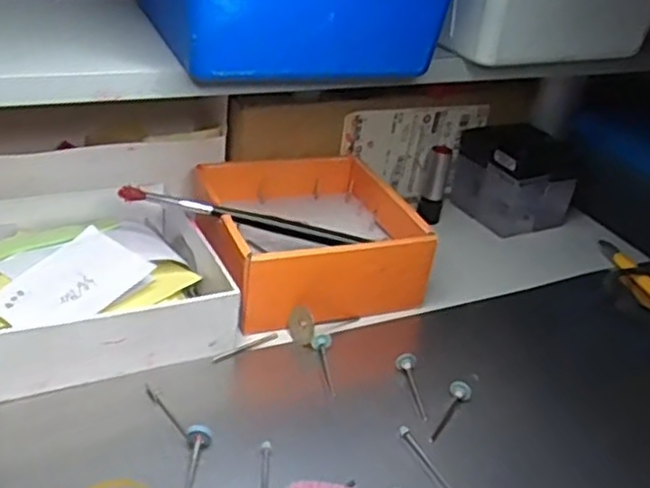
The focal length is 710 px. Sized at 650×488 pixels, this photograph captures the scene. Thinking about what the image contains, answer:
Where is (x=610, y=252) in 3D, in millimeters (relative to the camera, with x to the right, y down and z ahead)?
(210, 6, 533)

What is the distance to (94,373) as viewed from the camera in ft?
1.15

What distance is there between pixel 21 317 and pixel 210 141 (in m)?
0.19

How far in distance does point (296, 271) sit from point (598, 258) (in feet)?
0.81

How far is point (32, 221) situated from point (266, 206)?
0.15 metres

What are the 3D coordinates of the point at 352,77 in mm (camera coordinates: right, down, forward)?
(14, -90, 387)

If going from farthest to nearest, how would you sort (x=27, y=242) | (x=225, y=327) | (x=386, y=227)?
(x=386, y=227)
(x=27, y=242)
(x=225, y=327)

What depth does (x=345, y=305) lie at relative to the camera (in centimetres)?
42.3

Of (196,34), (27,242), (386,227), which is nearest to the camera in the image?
(196,34)

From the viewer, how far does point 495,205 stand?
0.54m

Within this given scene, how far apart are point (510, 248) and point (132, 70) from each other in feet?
1.03

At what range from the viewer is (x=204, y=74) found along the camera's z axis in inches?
13.60

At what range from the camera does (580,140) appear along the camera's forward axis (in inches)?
22.68

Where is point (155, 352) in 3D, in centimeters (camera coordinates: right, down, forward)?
(-8.6, 5.5, 36.0)

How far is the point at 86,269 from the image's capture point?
0.38m

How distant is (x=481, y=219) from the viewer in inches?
22.05

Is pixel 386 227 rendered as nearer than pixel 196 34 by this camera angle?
No

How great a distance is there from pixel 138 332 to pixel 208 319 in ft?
0.12

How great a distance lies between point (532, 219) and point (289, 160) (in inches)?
7.82

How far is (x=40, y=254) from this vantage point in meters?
0.39

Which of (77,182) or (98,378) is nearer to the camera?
(98,378)

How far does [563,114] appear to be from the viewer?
581 millimetres

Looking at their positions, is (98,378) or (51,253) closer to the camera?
(98,378)
